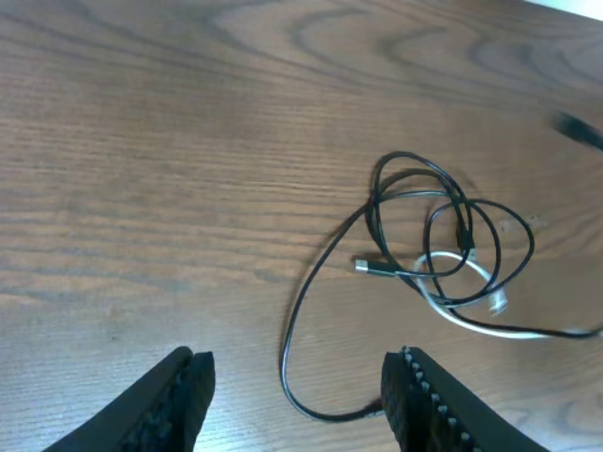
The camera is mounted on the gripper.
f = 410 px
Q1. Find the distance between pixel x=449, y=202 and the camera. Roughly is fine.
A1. 464 millimetres

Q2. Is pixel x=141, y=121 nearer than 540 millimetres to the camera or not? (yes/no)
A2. yes

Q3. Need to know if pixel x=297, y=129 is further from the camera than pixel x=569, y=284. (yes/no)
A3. no

